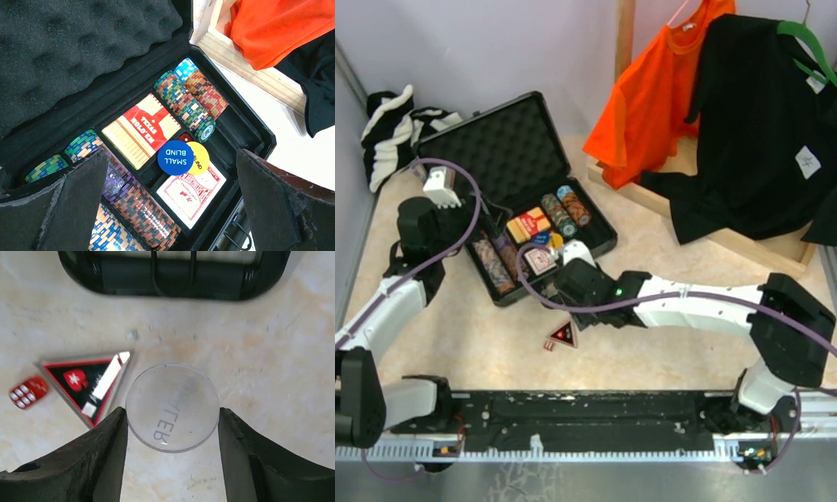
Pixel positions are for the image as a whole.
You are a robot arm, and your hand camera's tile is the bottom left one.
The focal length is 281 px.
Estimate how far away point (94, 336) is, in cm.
20.0
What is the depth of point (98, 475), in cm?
8.3
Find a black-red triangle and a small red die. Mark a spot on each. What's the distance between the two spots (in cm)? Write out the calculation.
Black-red triangle: at (87, 382), depth ≈ 20.2 cm
Small red die: at (28, 392), depth ≈ 19.0 cm
Difference across the image ≈ 3.8 cm
Depth difference = 20.2 - 19.0 = 1.2 cm
Straight-line distance = sqrt(difference across the image^2 + depth difference^2) = sqrt(3.8^2 + 1.2^2) = 4.0 cm
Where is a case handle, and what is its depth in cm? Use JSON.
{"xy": [168, 275], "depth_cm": 17.1}
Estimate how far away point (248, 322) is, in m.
0.201
